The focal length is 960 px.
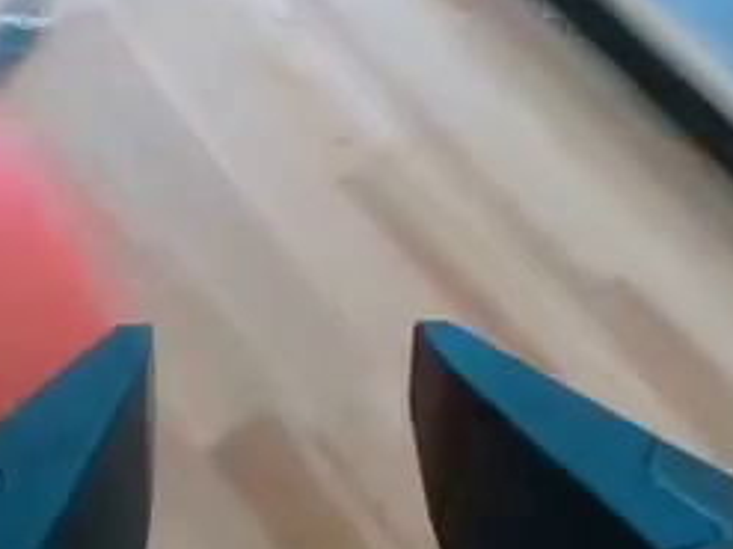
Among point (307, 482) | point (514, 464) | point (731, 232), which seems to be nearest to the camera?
point (514, 464)

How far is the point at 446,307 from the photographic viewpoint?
48.3 centimetres

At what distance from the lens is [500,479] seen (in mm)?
87

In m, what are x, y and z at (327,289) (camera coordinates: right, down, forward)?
(-0.021, 0.007, 0.483)

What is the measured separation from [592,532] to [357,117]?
17.75 inches

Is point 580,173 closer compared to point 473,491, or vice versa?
point 473,491

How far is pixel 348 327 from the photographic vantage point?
0.478 meters

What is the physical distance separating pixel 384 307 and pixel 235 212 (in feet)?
0.292

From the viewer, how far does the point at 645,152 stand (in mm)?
511

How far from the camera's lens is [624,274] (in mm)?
491

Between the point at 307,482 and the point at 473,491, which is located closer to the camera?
the point at 473,491

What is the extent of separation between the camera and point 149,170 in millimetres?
498

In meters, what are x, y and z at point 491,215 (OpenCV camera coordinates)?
(0.060, -0.031, 0.499)

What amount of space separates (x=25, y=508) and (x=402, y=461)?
1.326 feet

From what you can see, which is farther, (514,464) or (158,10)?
(158,10)

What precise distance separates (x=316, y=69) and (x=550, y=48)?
0.406 feet

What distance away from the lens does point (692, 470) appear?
0.078 meters

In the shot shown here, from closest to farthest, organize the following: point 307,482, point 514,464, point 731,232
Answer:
point 514,464, point 307,482, point 731,232

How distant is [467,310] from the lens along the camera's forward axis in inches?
19.02

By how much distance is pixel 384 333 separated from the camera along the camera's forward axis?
47.8cm

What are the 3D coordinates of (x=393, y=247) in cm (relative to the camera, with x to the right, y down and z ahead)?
(1.1, -1.4, 49.1)

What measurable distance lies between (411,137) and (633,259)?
12.3 cm

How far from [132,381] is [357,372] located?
38.6 cm
